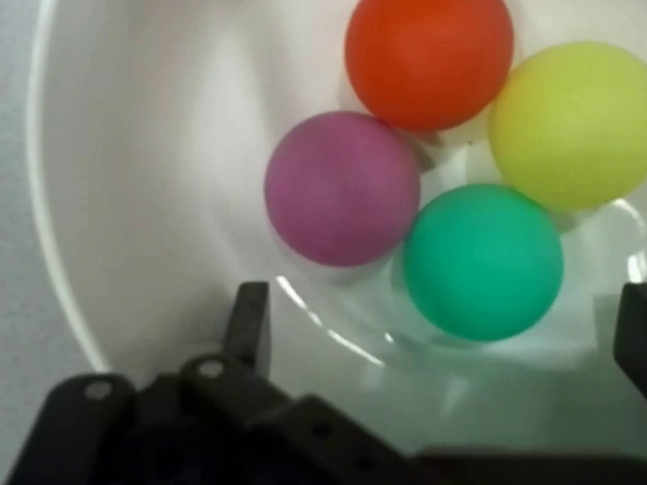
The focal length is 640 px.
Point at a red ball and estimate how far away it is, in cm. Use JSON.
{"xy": [428, 40], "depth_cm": 14.0}
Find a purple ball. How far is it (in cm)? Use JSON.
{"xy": [342, 172], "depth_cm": 15.0}
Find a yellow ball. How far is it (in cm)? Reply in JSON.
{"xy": [580, 111], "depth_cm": 14.3}
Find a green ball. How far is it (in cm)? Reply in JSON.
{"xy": [483, 249], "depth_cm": 14.6}
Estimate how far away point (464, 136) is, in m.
0.168
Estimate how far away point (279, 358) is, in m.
0.181
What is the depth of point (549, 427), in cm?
16.9
